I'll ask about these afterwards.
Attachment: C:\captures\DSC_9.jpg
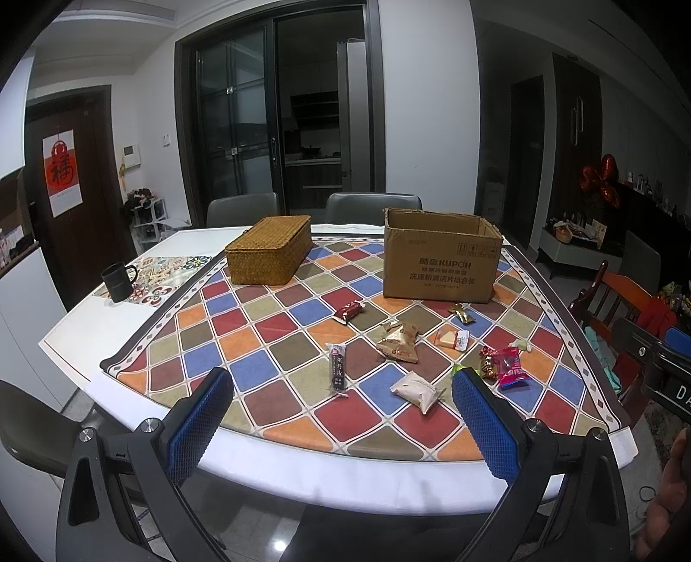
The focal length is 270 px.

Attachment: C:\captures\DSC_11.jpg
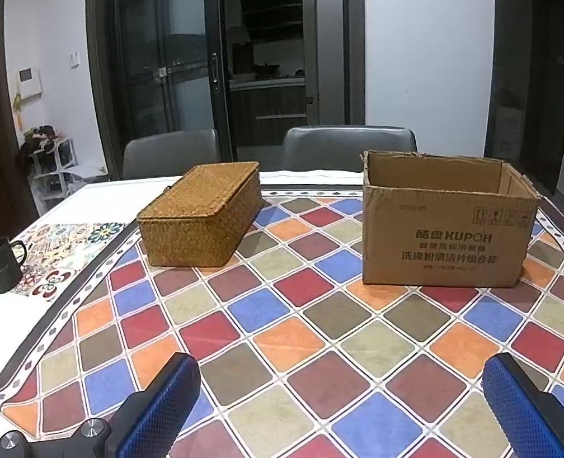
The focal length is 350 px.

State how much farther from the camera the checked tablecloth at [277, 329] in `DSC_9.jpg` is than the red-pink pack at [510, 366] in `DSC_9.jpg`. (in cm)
It's 14.8 cm deeper.

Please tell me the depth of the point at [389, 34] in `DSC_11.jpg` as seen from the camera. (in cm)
Roughly 130.7 cm from the viewpoint.

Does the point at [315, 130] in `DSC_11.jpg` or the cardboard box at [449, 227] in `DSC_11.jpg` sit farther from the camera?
The point at [315, 130] in `DSC_11.jpg` lies farther out.

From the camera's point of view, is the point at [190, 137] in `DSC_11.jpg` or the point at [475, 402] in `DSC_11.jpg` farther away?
Farther: the point at [190, 137] in `DSC_11.jpg`

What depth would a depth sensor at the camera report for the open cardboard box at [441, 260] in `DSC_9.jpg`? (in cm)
It's 47.7 cm away.

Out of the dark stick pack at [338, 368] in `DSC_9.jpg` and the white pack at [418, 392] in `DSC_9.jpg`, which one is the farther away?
It would be the dark stick pack.

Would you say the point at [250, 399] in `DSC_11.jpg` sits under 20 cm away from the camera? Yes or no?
no

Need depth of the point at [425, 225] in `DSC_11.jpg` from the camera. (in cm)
Depth: 40.4 cm.

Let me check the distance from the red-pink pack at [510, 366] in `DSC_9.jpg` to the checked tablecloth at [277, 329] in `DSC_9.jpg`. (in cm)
Best guess: 40.5 cm.

